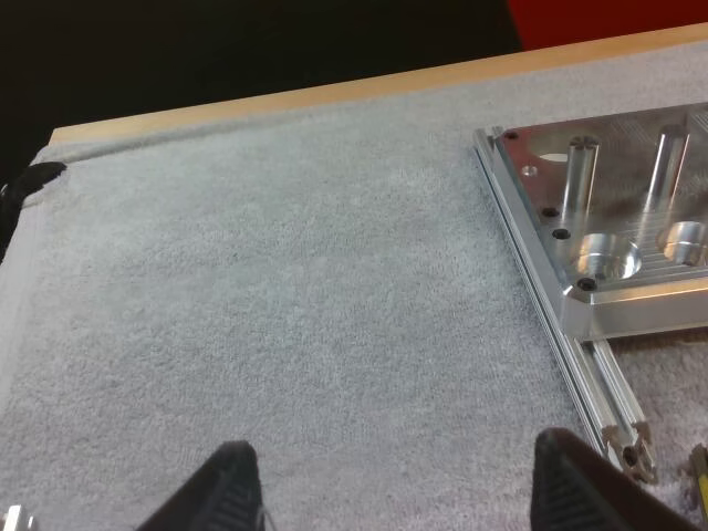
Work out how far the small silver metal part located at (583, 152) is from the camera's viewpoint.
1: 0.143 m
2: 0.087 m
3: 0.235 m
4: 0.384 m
4
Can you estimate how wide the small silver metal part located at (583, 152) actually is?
0.016 m
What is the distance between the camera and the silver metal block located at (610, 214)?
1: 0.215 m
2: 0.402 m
2
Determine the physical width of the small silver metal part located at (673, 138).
0.016 m
